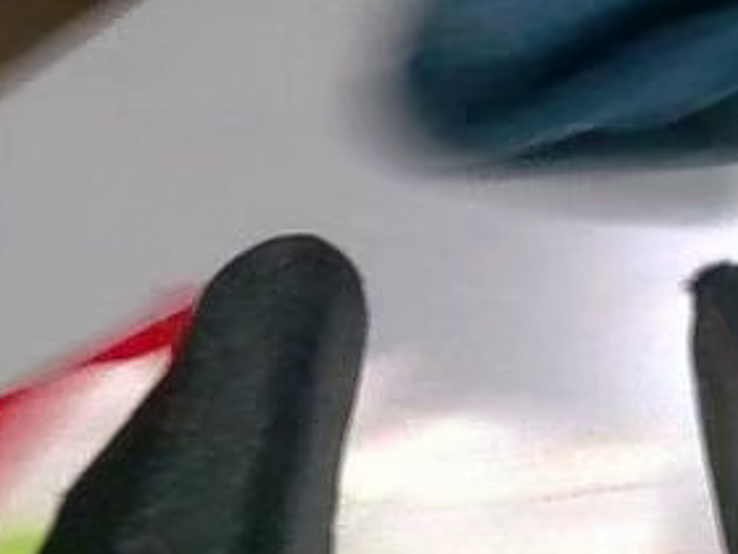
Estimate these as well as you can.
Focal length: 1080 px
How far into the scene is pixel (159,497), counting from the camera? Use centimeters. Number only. 6.5
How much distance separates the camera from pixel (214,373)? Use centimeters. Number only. 7.3
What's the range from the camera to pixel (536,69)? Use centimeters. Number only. 43.0
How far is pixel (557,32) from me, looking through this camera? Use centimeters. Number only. 42.0
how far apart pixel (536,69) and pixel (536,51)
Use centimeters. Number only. 0.8
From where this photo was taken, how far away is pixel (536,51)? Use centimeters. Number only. 42.5
